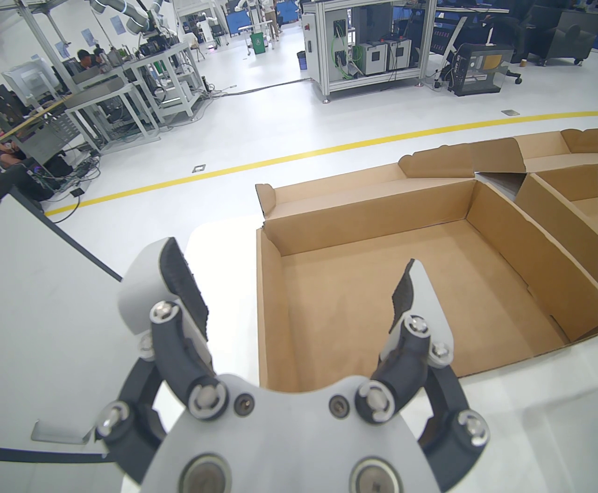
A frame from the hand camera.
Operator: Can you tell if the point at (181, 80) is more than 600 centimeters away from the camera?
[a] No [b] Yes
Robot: [a]
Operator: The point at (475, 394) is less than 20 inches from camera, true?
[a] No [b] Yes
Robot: [b]
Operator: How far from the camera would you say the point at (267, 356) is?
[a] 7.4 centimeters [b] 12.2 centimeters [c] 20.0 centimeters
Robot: [c]
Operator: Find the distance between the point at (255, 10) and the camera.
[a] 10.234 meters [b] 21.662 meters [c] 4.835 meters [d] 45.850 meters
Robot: [c]
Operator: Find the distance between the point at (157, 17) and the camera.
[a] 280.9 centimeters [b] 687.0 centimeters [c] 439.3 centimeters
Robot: [a]
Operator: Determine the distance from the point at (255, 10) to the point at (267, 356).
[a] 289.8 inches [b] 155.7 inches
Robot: [a]
